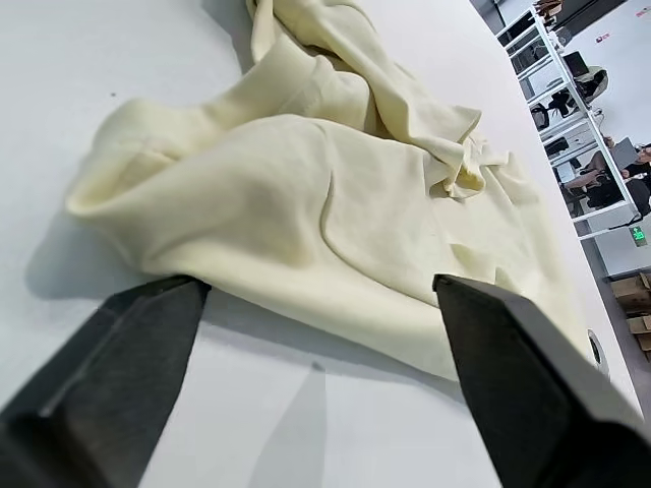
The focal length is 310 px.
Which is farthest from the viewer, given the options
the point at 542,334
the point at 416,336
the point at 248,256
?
the point at 416,336

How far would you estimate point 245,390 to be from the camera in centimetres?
9.9

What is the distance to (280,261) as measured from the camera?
9.9 centimetres

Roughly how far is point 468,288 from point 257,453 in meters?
0.08

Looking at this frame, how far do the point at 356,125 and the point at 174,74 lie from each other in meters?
0.08

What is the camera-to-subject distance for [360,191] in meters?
0.13

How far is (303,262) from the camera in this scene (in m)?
0.10

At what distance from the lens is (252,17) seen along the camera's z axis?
165mm

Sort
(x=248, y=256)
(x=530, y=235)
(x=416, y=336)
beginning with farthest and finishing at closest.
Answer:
(x=530, y=235) > (x=416, y=336) > (x=248, y=256)

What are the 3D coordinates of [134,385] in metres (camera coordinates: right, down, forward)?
(-0.038, 0.025, 0.062)

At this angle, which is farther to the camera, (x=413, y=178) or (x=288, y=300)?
(x=413, y=178)

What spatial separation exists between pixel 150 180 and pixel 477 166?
27.0cm

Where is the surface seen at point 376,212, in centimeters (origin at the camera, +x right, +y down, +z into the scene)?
(2.3, -2.2, 13.7)

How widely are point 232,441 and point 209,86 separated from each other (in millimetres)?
135

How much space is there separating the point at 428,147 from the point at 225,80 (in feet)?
0.37

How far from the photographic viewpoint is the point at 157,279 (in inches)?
3.38

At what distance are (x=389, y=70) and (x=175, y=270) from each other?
0.17 metres

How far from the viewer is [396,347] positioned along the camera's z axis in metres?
0.13

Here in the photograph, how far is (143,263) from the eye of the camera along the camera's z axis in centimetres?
8.0

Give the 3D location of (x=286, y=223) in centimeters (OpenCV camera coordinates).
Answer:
(-1.2, -1.2, 9.6)

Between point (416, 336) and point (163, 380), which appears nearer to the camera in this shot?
point (163, 380)

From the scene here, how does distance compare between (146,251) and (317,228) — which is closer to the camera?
(146,251)

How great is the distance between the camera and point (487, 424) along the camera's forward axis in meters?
0.07
